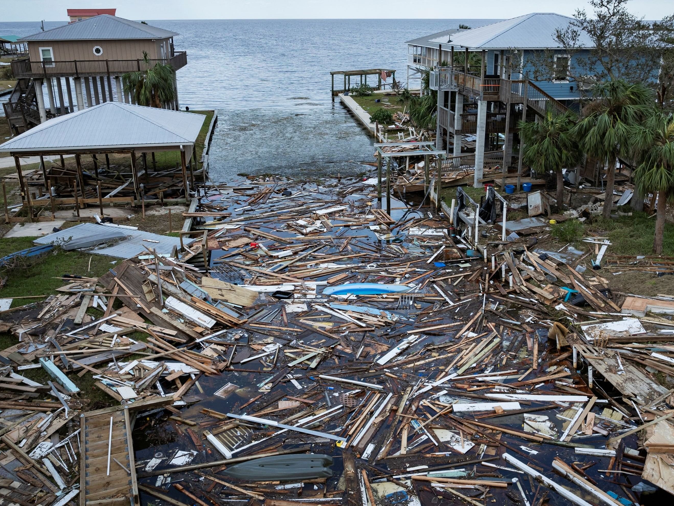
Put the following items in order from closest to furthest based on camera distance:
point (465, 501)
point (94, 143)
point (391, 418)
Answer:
point (465, 501) < point (391, 418) < point (94, 143)

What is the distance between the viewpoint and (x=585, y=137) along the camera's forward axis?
22801 mm

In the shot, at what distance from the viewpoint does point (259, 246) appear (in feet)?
81.5

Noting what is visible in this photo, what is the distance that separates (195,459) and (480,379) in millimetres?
7016

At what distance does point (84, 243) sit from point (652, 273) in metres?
19.7

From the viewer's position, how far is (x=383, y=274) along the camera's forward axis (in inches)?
860

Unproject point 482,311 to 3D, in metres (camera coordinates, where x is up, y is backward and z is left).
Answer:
(-1.81, -18.66, -4.50)

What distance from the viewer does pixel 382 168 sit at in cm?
3787

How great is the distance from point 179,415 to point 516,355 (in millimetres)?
8766

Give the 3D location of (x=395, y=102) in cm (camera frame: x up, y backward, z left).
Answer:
(1485, -6004, -581)

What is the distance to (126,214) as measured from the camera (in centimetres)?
2790

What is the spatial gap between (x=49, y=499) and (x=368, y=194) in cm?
2382

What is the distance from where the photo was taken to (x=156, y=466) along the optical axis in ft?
41.4

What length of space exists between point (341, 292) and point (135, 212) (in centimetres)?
1254

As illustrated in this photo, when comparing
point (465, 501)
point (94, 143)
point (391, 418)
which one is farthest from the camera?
point (94, 143)

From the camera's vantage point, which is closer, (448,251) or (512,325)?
(512,325)

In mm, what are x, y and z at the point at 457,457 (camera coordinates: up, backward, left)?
(-4215, -12479, -2493)

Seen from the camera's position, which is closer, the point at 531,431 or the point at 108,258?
the point at 531,431

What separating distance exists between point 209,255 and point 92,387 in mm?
9613

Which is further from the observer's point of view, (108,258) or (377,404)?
(108,258)

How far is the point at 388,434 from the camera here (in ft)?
43.7

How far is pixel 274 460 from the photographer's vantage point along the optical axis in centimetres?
1240

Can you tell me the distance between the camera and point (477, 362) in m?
16.0
